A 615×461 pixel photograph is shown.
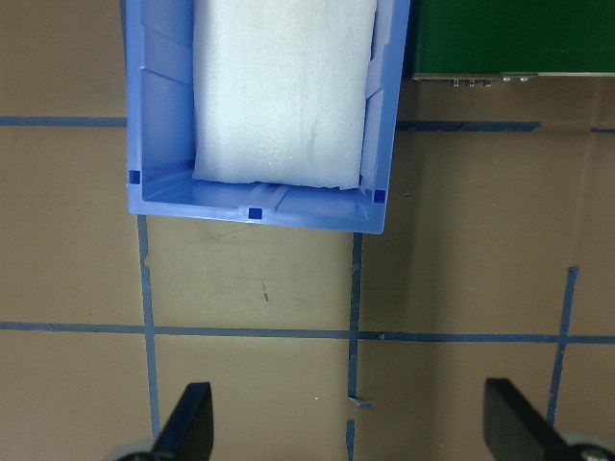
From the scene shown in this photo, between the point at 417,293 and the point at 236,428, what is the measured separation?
278 mm

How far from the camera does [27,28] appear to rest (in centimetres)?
45.1

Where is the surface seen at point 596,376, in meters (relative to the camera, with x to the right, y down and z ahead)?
(0.337, 0.169, 0.522)

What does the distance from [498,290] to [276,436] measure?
1.047ft

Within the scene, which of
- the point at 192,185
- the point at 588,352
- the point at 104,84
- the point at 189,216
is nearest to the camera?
the point at 189,216

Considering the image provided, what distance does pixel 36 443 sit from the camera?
564mm

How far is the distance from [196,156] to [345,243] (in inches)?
7.19

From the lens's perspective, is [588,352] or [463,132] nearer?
[463,132]

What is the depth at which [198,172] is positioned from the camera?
446 millimetres

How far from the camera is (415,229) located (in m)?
0.487

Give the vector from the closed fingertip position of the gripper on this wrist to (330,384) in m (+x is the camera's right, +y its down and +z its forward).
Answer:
(0.011, 0.125, 0.373)

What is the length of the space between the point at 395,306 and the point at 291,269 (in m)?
0.126

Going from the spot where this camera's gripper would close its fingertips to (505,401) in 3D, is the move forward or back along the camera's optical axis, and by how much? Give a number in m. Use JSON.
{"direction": "back", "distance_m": 0.032}

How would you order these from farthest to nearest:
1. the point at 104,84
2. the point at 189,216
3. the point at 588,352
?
the point at 588,352 → the point at 104,84 → the point at 189,216

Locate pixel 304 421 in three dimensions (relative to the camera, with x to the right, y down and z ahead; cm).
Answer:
(-0.7, 23.1, 54.6)

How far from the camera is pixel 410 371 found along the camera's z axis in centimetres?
52.7

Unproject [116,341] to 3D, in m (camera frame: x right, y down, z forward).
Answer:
(-0.229, 0.130, 0.528)

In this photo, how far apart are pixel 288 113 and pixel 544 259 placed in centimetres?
32.0

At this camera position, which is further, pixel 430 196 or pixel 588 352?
pixel 588 352

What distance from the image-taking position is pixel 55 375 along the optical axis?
0.541m

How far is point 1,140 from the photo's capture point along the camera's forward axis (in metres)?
0.477

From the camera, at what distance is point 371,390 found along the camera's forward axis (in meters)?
0.534

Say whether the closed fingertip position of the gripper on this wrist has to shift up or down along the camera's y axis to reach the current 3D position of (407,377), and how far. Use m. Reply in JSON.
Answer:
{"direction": "down", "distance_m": 0.115}

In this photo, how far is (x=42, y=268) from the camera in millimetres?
510

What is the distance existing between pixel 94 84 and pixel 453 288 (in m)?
0.443

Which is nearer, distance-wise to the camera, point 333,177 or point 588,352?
point 333,177

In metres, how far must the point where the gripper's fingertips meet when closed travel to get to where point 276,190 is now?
0.295
